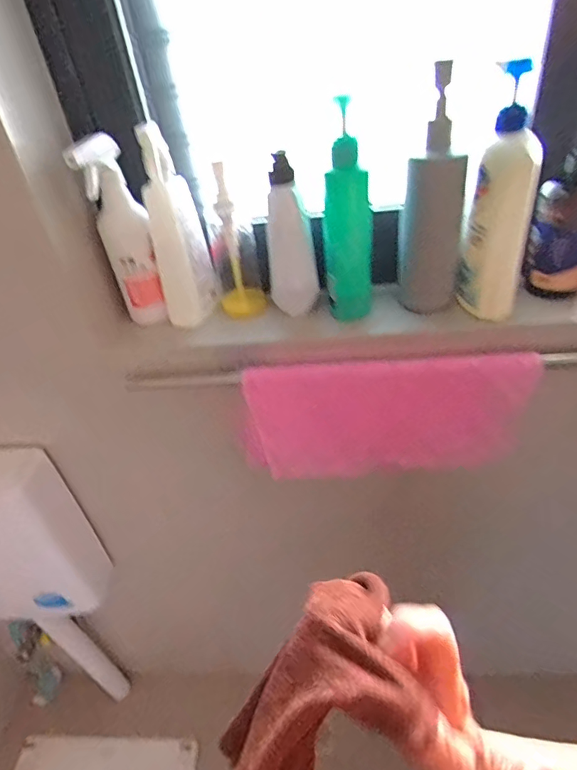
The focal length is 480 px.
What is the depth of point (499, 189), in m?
0.504
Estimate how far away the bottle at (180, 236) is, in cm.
59.7
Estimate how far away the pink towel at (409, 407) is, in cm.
65.2
